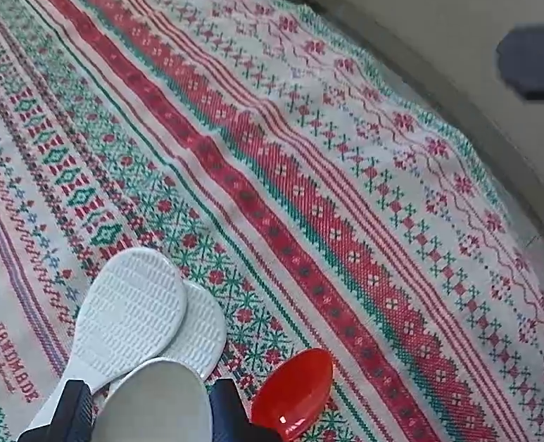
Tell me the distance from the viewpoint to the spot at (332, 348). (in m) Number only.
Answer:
0.191
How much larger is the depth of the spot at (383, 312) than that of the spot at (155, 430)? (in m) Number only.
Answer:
0.097
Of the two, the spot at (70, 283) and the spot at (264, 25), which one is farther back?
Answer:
spot at (264, 25)
